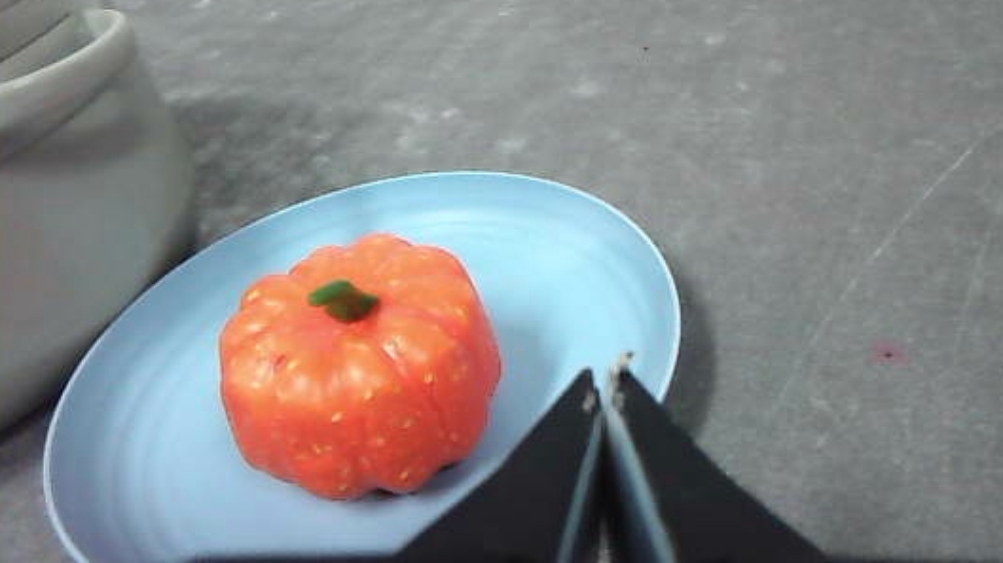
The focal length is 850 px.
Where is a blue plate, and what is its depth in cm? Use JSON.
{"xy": [148, 484], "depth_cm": 26.7}
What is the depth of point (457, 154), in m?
0.425
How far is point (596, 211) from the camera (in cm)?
33.1
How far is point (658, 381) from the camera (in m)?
0.253
